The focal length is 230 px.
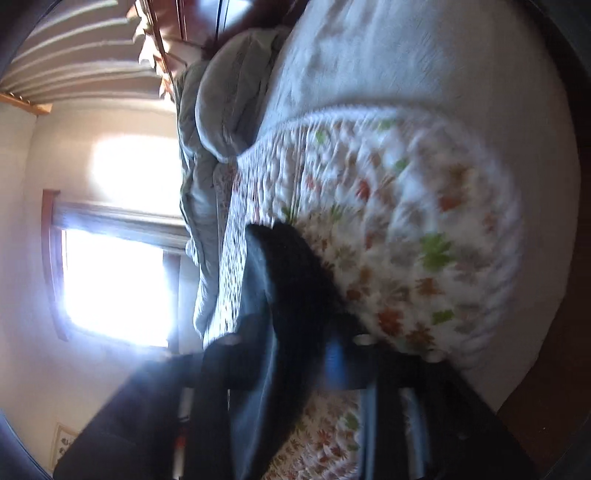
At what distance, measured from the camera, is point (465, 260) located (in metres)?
0.062

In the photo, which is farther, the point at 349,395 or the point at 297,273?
the point at 297,273

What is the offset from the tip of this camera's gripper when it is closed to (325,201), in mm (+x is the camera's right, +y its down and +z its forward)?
(17, -62, 10)

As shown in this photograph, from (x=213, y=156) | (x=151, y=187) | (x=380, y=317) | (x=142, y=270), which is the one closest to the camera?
(x=380, y=317)

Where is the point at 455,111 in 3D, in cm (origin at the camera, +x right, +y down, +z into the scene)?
(6.5, -5.4, 6.4)

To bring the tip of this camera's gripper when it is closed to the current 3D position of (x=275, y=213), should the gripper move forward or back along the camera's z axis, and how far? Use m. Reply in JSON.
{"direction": "forward", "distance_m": 0.085}

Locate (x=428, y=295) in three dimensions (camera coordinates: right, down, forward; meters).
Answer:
(0.048, 0.019, 0.072)

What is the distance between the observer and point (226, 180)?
686 millimetres

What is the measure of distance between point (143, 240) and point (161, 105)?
1.288m

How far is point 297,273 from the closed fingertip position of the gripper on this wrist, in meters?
0.019

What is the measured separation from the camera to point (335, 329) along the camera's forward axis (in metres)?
0.090

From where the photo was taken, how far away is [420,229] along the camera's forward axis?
7.6cm

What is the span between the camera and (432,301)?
0.070 m

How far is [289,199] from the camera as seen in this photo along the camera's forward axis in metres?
0.192

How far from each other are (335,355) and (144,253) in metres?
2.533

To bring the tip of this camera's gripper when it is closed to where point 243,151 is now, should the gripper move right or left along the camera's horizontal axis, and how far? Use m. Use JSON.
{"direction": "left", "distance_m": 0.126}

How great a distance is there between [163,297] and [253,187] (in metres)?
2.393

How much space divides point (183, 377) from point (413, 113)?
0.144 meters

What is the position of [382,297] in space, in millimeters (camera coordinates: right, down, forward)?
(36, 24, 89)

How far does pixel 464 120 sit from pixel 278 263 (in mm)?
120

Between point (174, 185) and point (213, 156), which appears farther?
point (174, 185)

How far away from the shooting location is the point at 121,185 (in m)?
1.683

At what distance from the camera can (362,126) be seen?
0.107 meters

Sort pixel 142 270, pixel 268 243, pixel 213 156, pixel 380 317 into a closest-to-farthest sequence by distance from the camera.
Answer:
1. pixel 380 317
2. pixel 268 243
3. pixel 213 156
4. pixel 142 270

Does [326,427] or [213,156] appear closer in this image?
[326,427]

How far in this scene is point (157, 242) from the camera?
186.3cm

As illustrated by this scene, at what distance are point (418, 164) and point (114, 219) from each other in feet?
7.842
